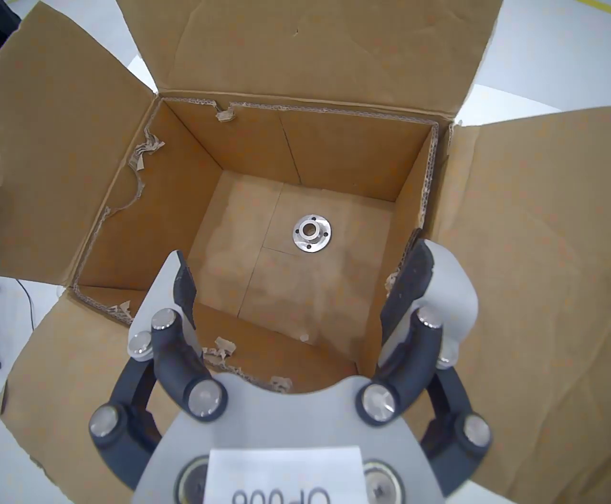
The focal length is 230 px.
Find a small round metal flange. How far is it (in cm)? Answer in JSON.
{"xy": [312, 233], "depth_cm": 33.4}
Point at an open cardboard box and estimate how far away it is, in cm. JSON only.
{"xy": [305, 47], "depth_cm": 16.6}
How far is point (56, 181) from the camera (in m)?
0.19
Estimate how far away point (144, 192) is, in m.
0.27
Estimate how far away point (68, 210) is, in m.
0.20
